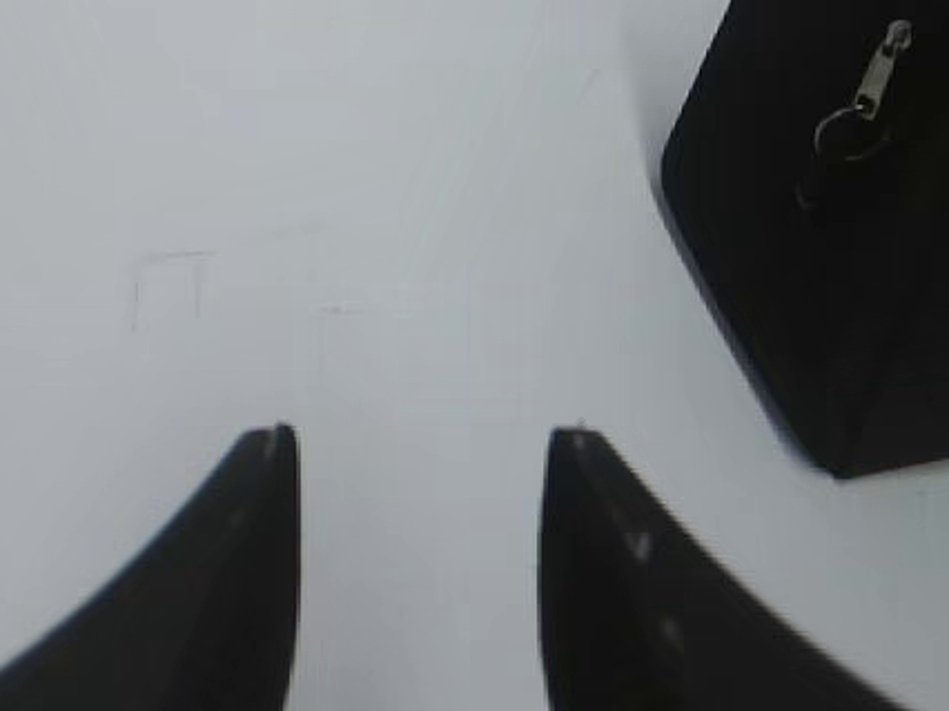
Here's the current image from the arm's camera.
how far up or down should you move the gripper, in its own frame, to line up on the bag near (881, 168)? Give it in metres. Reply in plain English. The gripper's vertical error to the bag near (881, 168), expressed in its own frame, is 0.027 m down.
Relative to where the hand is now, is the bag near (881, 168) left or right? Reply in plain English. With the gripper as reference, the bag near (881, 168) sits to the right.
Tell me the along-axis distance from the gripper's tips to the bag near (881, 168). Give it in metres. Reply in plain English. Only counting the approach direction, the bag near (881, 168) is forward of the fingertip plane by 0.207 m.
